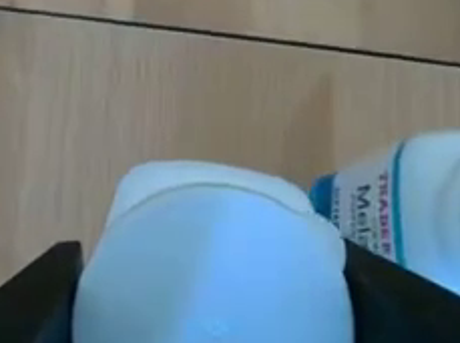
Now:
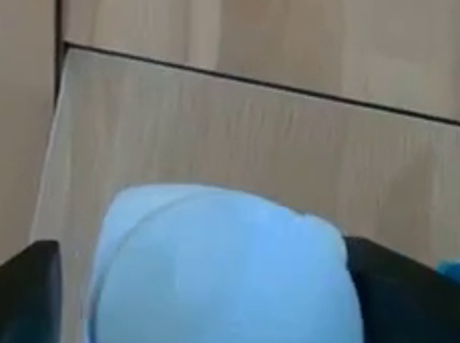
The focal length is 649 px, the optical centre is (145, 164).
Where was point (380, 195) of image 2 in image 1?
[287, 122]
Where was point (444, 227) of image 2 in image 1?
[347, 146]
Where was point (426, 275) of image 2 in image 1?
on the gripper
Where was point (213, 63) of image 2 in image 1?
[130, 15]
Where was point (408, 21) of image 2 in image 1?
out of view
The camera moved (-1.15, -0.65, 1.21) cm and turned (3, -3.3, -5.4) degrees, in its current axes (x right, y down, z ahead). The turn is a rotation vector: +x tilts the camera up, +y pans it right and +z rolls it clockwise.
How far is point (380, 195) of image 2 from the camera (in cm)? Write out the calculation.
Same point in image 1: (287, 122)
Lens distortion: small
With the camera's turn undone = (287, 122) rotated by (-3, 3.3, 5.4) degrees = (328, 171)
Shift in x = 328 - 380 = -52 px
Pixels from centre = 328 - 145 = 183 px
Depth = (focal length × move right - pixels from centre × move ahead) / shift = (649 × (-1.15) - 183 × 1.21) / (-52) = (-746.35 - 221.43) / (-52) = -967.78 / (-52) = 18.6 cm
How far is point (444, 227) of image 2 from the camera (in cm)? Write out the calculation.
Same point in image 1: (347, 146)
Lens distortion: small
With the camera's turn undone = (347, 146) rotated by (-3, 3.3, 5.4) degrees = (388, 201)
Shift in x = 388 - 444 = -56 px
Pixels from centre = 388 - 145 = 243 px
Depth = (focal length × move right - pixels from centre × move ahead) / shift = (649 × (-1.15) - 243 × 1.21) / (-56) = (-746.35 - 294.03) / (-56) = -1040.38 / (-56) = 18.6 cm
